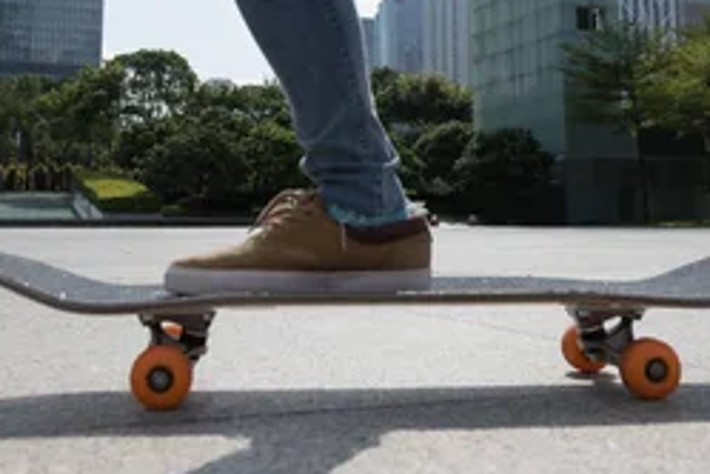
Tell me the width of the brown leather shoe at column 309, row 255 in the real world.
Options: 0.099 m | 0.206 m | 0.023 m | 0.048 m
0.099 m
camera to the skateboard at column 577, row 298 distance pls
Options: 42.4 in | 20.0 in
42.4 in
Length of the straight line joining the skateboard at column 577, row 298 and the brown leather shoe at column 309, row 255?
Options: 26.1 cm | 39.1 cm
26.1 cm
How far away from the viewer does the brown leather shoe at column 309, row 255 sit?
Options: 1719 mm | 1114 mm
1114 mm
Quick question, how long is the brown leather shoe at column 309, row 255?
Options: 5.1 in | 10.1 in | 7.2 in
10.1 in
